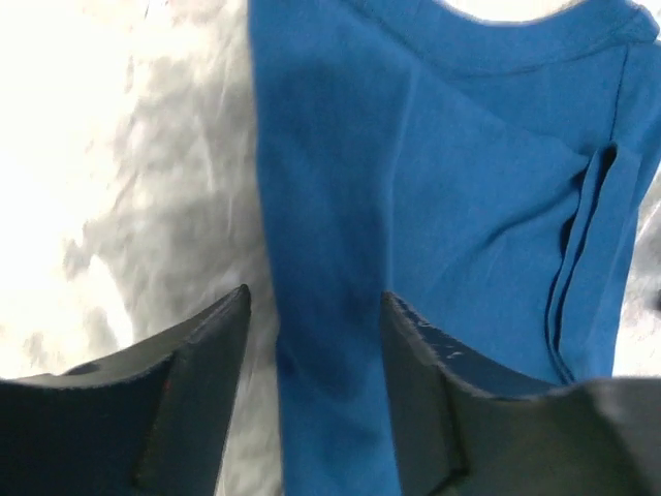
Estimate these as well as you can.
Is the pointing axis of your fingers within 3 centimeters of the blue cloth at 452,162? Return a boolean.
false
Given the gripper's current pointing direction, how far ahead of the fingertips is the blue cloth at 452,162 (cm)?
6.3
